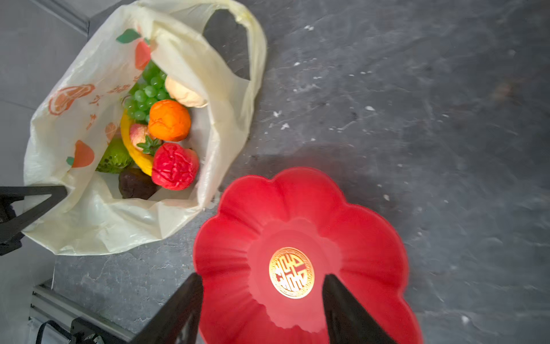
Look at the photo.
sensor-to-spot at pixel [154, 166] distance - 29.1 cm
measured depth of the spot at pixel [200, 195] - 24.1 cm
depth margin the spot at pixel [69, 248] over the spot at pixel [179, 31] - 4.8 cm
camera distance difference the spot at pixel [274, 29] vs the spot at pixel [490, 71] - 10.8 cm
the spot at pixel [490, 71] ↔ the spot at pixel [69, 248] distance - 55.6 cm
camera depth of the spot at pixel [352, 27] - 26.5 cm
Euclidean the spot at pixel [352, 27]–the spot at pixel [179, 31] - 22.7 cm
